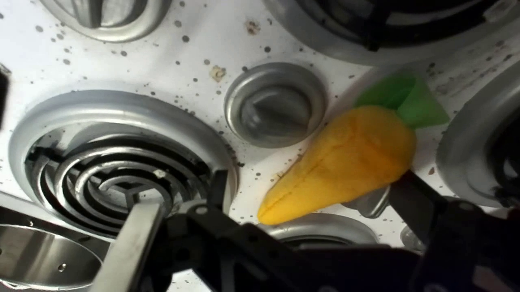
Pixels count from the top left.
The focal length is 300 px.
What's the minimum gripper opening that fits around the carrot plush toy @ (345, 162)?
Best guess: 3.8 cm.
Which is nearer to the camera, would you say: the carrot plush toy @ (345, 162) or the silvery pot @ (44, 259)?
It's the carrot plush toy.
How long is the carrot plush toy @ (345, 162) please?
Probably 11.0 cm.
